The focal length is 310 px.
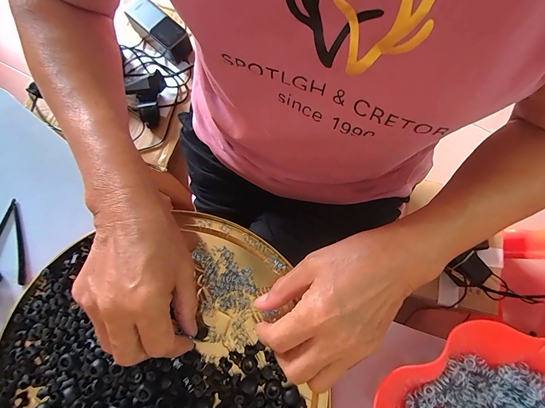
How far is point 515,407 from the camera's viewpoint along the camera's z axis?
24.6 cm

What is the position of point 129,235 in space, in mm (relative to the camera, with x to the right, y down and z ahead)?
(-106, 23, 232)

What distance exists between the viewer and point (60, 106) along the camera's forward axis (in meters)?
0.260

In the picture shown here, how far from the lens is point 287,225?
0.446 m

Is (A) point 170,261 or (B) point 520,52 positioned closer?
(B) point 520,52

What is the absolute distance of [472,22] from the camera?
0.521 feet

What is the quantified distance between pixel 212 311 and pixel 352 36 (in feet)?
0.832

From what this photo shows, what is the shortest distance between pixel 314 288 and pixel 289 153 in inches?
5.80

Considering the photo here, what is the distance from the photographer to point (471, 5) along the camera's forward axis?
0.504ft

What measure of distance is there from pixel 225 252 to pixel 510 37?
260 millimetres

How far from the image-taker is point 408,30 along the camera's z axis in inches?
6.73

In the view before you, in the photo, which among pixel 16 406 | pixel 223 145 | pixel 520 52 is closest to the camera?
pixel 520 52

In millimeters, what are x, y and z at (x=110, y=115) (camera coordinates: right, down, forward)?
(-135, -73, 261)

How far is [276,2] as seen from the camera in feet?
0.591

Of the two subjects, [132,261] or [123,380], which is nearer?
[132,261]

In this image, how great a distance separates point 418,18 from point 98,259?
0.262m

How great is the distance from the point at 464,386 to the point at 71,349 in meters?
0.343

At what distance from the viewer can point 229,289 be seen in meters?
0.300

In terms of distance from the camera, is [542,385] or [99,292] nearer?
[99,292]

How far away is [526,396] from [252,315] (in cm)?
23.3

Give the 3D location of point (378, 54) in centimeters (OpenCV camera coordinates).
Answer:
(6.4, -9.0, 19.0)

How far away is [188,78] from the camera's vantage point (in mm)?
613

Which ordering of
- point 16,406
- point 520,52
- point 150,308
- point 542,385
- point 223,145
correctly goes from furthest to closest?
point 223,145 > point 16,406 > point 542,385 > point 150,308 > point 520,52
